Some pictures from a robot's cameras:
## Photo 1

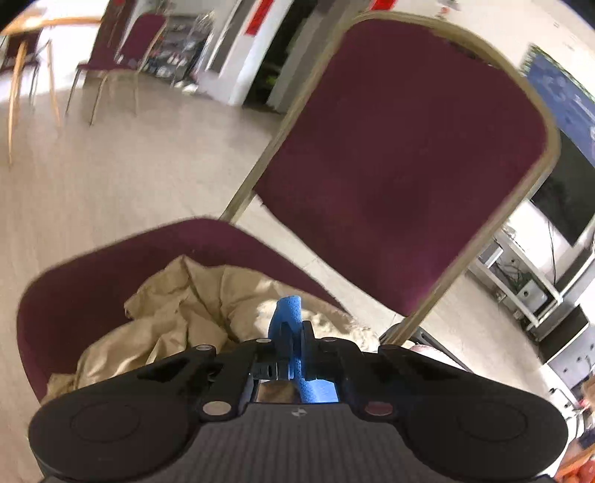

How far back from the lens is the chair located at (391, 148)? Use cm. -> 34.9
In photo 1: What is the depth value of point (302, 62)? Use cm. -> 264.0
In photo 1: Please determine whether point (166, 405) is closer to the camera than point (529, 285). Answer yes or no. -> Yes.
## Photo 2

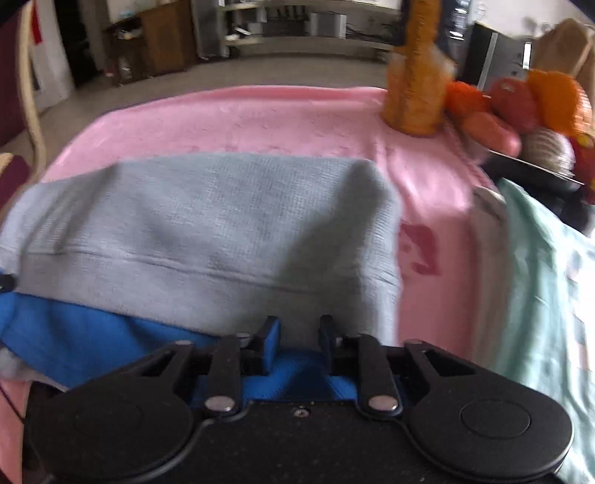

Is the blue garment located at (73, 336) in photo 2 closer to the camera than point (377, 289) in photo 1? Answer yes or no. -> Yes.
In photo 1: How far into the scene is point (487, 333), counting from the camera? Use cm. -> 153.3
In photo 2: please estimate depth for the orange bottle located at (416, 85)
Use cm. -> 27.9
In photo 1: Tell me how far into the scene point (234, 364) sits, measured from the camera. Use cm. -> 8.3
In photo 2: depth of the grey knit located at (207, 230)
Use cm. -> 18.3
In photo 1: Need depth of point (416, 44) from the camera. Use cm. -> 29.6
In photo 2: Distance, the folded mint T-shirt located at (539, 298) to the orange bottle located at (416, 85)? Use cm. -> 27.7
